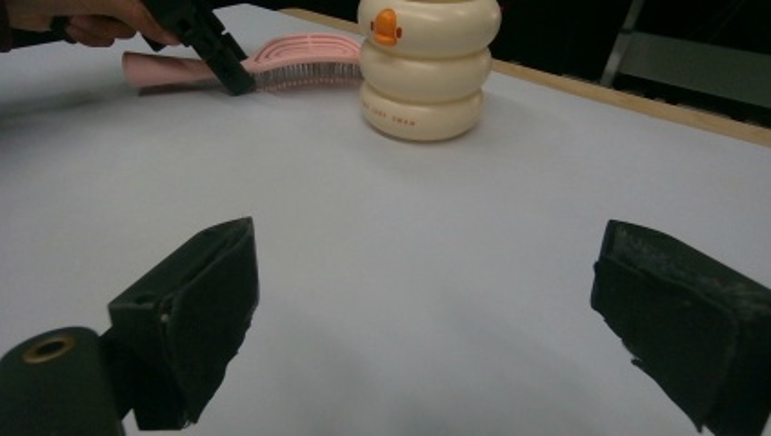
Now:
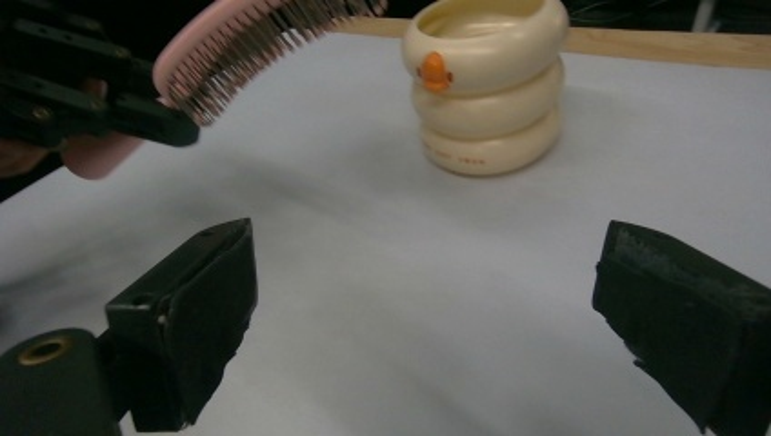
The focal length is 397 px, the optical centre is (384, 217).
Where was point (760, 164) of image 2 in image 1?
[622, 168]
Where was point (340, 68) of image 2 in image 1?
hidden
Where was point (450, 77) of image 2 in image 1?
[399, 32]
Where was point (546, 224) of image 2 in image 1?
[458, 183]
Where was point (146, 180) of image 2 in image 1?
[50, 91]
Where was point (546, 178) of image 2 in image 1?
[463, 152]
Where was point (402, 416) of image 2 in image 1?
[306, 311]
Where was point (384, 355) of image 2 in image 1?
[296, 262]
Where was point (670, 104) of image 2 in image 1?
[565, 120]
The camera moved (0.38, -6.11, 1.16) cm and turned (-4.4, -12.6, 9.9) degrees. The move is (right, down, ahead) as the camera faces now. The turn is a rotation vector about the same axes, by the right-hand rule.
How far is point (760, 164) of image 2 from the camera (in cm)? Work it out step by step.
Match in image 1: (622, 168)
Lens distortion: small
Without the rotation = (622, 168) rotated by (4.4, 12.6, -9.9) degrees = (749, 68)
Disparity in y = 68 - 164 = -96 px
Pixels from centre = 68 - 217 = -149 px
Depth = (focal length * move down - pixels from centre * move ahead) / disparity = (397 * (-6.11) - (-149) * 1.16) / (-96) = (-2425.67 - (-172.84)) / (-96) = -2252.83 / (-96) = 23.5 cm
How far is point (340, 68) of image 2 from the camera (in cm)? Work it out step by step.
Match in image 1: hidden, so can't triangulate
Depth by eye: about 47.6 cm
